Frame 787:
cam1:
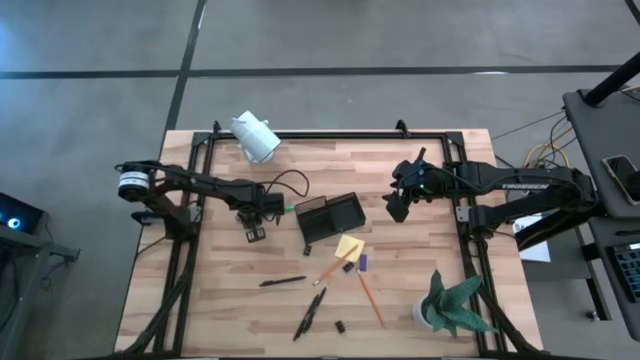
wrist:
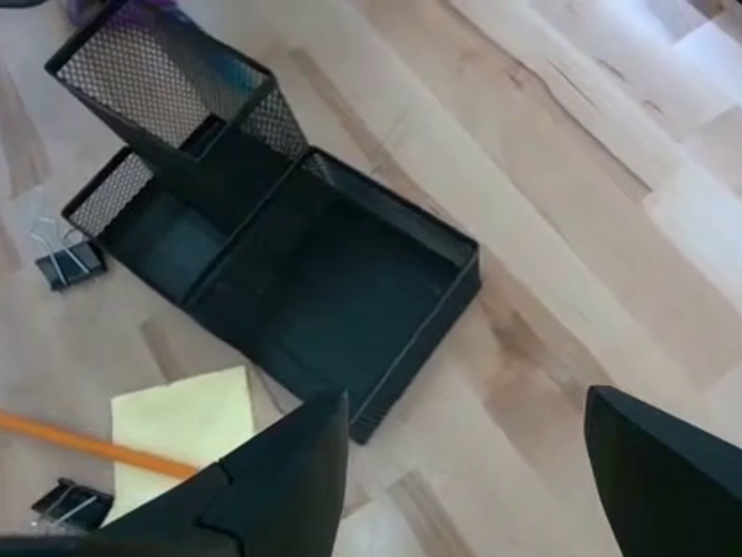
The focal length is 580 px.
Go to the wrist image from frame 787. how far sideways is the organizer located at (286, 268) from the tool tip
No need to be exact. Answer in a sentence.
Relative to the jaws, the side-to-side position of the organizer located at (286, 268) is 9 centimetres to the left.
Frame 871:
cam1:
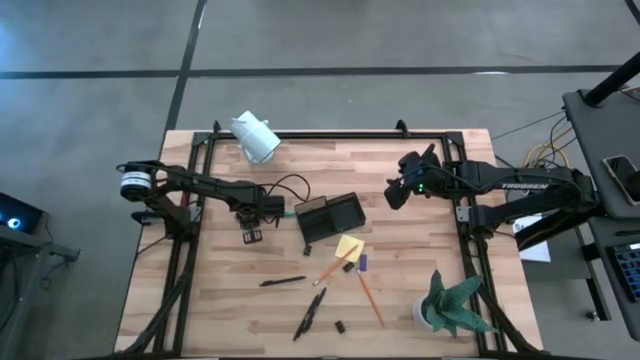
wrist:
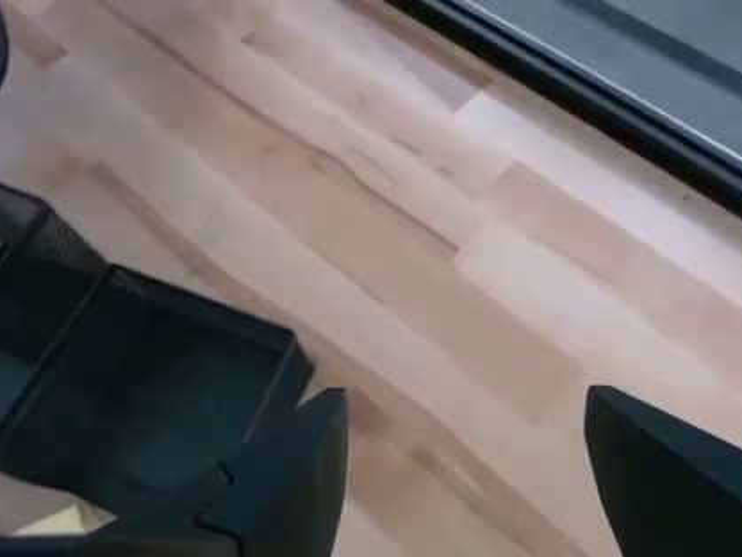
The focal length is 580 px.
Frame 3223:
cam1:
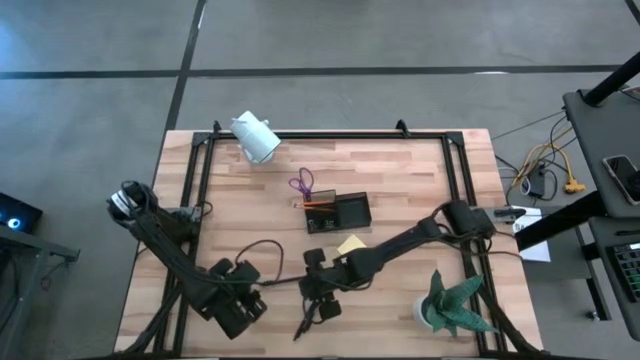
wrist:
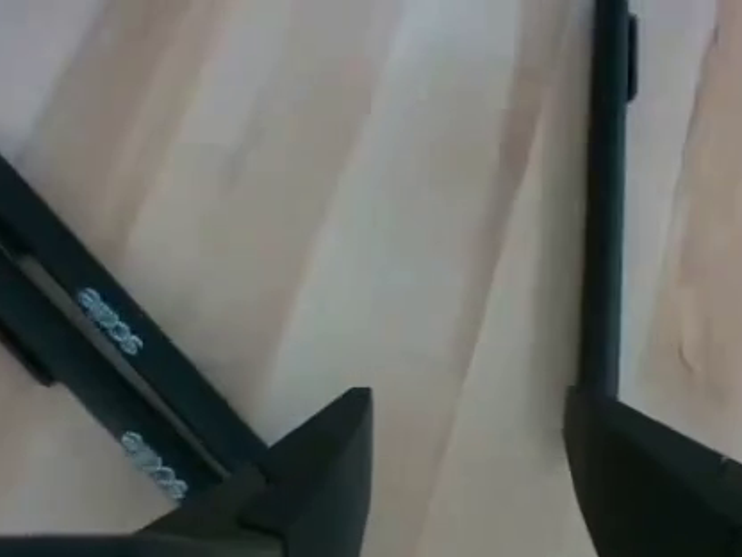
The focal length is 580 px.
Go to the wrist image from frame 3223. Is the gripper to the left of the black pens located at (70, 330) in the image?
no
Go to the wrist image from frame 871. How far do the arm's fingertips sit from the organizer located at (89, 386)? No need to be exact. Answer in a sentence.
The Euclidean distance from the gripper fingertips to the organizer located at (89, 386) is 26 centimetres.
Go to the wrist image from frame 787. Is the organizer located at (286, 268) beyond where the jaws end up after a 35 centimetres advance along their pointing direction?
no
